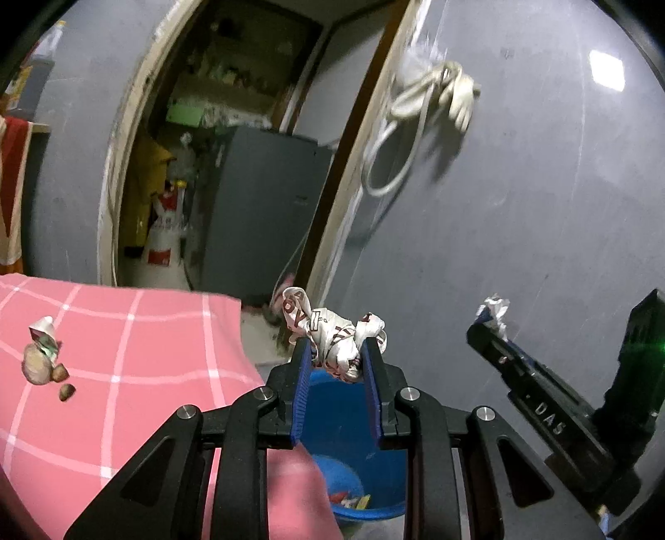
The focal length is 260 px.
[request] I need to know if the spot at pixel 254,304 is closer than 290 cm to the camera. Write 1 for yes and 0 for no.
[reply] 1
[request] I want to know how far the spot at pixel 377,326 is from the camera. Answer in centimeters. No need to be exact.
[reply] I'd say 13 cm.
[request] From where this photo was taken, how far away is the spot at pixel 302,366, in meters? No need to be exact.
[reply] Approximately 0.10 m.
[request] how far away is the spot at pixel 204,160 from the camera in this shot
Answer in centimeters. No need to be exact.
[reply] Depth: 114 cm.
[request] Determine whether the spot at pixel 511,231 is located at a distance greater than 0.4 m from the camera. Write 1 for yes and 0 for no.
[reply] 1
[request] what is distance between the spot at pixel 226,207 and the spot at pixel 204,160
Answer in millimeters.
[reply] About 489 mm.
